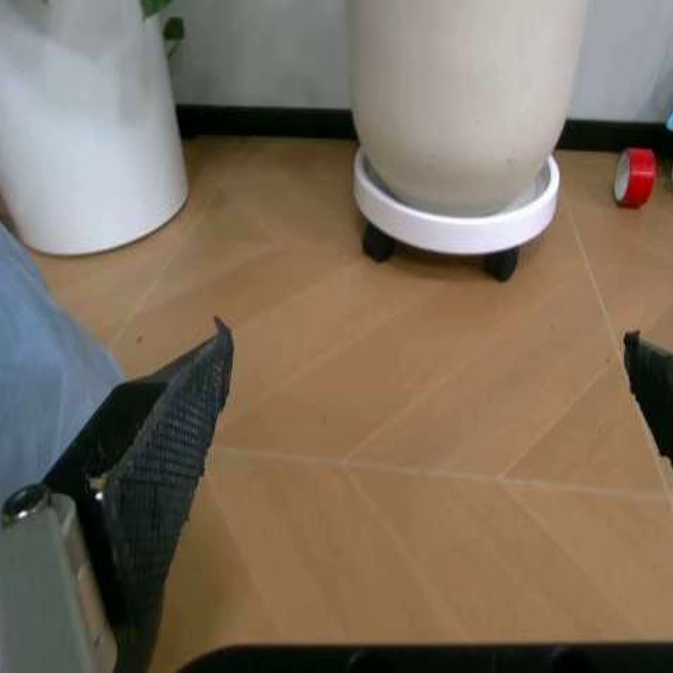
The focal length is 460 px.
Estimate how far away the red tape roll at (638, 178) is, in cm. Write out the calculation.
True size ~ 7.7 cm
Edge pixels: (617, 175), (654, 181)
Size in pixels = sqrt((654 - 617)**2 + (181 - 175)**2) = 37 px
Distance = focal length * true size / size in pixels = 460 * 7.7 / 37 = 95.7 cm
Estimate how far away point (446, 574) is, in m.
0.509
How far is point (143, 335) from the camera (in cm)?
75.3
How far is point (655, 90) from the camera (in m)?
1.142
